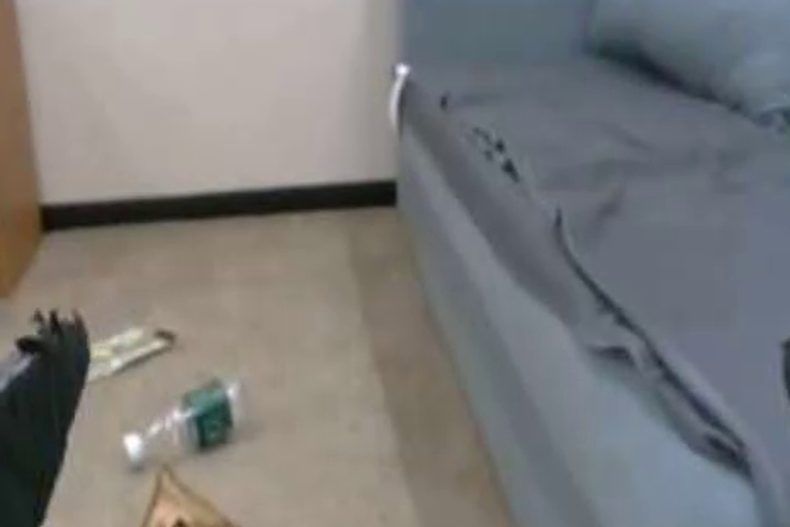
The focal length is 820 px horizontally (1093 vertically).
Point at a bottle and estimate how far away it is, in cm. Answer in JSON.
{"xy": [204, 422], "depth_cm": 115.6}
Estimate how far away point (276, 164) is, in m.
1.921
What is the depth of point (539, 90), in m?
1.331
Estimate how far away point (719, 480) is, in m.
0.519
